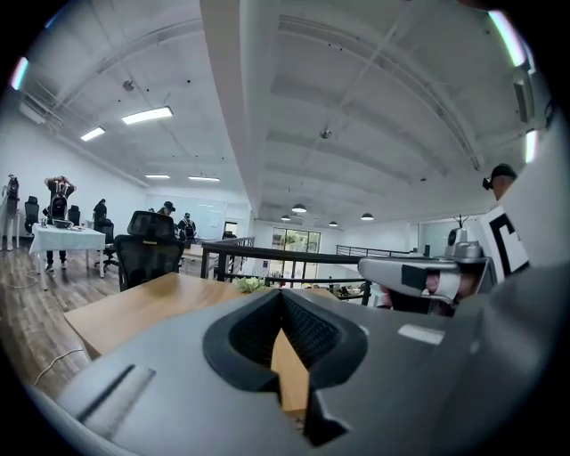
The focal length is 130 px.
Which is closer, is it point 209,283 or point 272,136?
point 209,283

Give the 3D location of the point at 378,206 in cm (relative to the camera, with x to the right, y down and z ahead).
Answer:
(477.2, -102.0, 582.5)

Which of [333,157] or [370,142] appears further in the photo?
[333,157]

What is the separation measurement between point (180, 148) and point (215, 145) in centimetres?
134.6

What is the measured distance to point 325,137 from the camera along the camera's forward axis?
78.15 inches

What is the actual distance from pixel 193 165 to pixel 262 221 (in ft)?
13.71

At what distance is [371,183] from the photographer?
4756mm

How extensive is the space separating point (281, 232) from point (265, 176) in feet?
9.94

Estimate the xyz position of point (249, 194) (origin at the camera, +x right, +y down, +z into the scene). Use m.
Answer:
(-0.896, -0.868, 3.524)

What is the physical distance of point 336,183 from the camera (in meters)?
5.22

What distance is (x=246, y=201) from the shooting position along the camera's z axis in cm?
557.2

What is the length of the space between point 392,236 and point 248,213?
6.68 meters

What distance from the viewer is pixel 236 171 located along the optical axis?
16.656ft

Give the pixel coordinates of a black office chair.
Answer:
(147,250)

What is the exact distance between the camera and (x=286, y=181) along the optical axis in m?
5.54

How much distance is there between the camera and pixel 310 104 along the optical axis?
2079mm

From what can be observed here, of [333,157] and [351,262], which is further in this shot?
[333,157]

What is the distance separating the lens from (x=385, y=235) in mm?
5584
